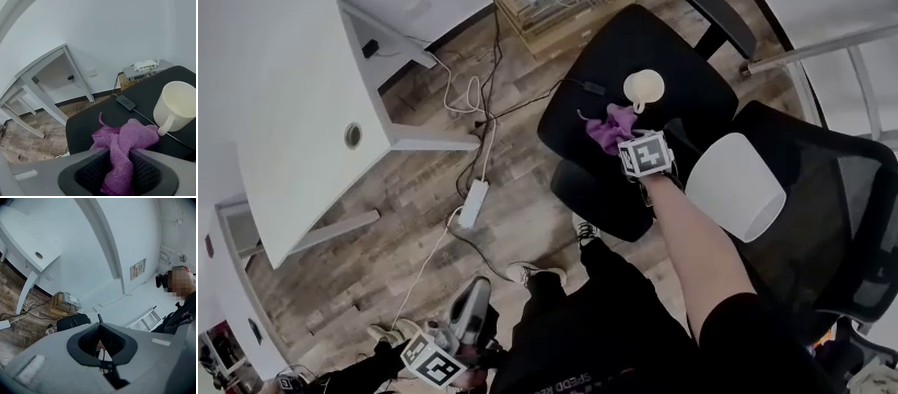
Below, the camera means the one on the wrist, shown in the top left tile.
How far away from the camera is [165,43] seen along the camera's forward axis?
1.879 ft

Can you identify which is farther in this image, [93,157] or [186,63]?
[186,63]

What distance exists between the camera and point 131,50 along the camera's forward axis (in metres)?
0.716

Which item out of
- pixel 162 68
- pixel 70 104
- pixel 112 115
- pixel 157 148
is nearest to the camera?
pixel 157 148

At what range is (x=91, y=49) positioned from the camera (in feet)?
2.577

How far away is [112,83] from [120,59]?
0.978 feet

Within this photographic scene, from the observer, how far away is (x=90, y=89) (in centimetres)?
111.5

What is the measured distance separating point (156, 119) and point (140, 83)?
160 mm

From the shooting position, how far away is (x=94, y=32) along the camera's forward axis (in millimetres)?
671

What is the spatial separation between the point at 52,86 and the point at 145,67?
1.128 metres

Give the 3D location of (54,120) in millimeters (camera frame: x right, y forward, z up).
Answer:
(-681, 1283, -323)

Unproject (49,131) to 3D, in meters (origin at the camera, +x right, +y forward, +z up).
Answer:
(-0.706, 1.147, -0.461)

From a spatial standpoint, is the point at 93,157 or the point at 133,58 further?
the point at 133,58

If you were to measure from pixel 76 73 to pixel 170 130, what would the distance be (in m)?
0.961

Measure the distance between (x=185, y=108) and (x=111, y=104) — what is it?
0.651ft

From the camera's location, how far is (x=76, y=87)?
1108mm

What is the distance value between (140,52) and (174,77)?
2.024ft

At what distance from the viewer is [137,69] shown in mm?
620

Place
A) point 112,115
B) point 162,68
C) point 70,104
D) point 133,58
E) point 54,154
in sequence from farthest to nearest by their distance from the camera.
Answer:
1. point 70,104
2. point 54,154
3. point 133,58
4. point 162,68
5. point 112,115

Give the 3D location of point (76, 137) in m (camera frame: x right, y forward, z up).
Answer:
(-0.060, 0.220, -0.104)

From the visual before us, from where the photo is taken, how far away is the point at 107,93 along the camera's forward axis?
1111mm

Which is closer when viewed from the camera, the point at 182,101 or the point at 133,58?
the point at 182,101

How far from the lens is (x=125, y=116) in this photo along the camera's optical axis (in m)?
0.206
